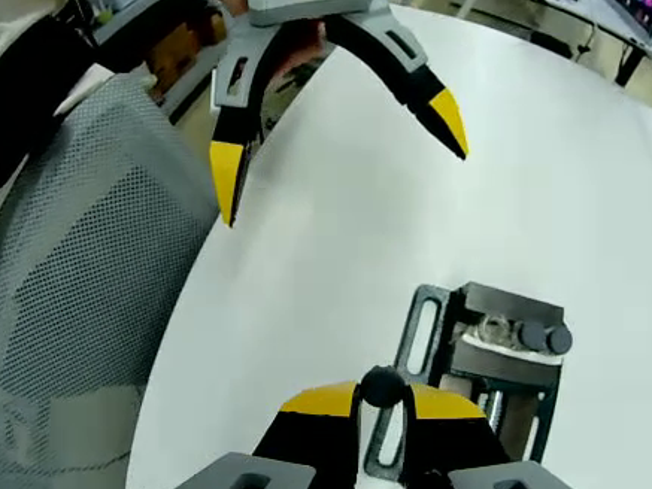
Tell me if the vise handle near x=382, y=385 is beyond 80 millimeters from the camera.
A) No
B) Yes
B) Yes
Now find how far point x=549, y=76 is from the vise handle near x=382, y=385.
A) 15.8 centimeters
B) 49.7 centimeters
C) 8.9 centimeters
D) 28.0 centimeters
B) 49.7 centimeters
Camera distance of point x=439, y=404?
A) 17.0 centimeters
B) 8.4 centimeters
B) 8.4 centimeters
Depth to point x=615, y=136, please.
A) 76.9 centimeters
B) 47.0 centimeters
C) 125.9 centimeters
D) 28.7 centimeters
D) 28.7 centimeters
